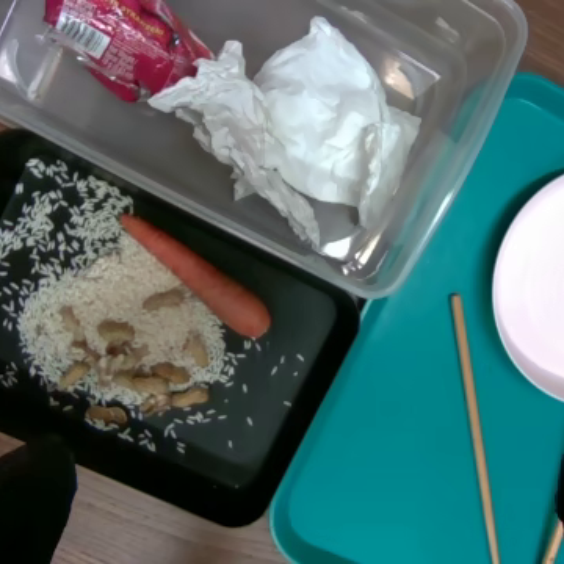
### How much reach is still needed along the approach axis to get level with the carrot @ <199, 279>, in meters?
0.249 meters more.

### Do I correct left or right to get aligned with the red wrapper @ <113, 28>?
Left!

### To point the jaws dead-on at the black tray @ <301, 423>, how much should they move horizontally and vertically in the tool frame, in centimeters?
Move 1.2 centimeters left and 18.9 centimeters down.

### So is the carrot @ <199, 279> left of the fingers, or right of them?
Pretty sure it's left.

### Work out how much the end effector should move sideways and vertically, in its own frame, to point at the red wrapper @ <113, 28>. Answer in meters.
Shift 0.134 meters left and 0.076 meters up.

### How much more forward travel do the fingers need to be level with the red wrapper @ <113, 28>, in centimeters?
The red wrapper @ <113, 28> is 30.2 centimeters ahead.

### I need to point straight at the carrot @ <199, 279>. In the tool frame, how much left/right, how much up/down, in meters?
Move the gripper 0.082 meters left and 0.082 meters down.

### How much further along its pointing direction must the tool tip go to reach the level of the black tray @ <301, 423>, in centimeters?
Approximately 22.5 centimeters.

